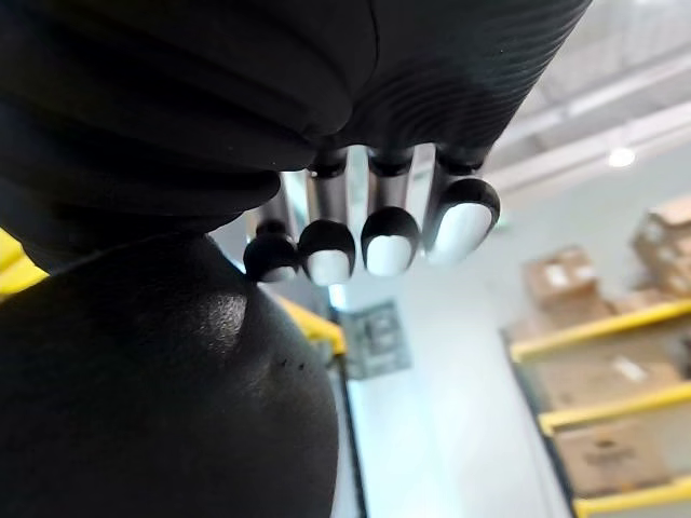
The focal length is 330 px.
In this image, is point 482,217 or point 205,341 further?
point 482,217

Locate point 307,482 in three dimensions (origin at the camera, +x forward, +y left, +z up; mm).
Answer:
(91, 8, -58)

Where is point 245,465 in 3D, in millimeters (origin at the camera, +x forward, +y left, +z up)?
(76, 21, -45)

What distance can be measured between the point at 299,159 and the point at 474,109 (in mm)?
42

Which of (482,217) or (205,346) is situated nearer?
(205,346)

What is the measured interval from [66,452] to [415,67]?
0.284 ft

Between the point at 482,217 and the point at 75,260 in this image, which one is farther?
the point at 482,217

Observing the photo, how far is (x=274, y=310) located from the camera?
0.104 meters

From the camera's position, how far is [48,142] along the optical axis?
4.8 cm

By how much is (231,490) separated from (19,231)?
7.1 cm

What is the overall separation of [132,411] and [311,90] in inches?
2.46

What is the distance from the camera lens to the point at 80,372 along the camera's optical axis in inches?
2.05

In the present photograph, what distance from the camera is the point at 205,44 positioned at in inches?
1.71

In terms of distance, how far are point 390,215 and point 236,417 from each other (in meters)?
0.088

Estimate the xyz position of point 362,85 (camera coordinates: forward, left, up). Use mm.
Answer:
(63, -5, 36)

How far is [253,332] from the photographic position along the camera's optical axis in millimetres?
90

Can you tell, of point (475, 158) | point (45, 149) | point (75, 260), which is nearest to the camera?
point (45, 149)

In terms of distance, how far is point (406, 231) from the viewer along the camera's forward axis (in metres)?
0.127

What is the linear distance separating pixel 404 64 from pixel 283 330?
0.075 m

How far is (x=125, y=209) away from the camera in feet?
0.204

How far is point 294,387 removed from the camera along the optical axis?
0.095 meters

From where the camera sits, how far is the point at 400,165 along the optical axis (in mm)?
110

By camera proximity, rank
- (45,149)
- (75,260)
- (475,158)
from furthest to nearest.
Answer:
(475,158)
(75,260)
(45,149)
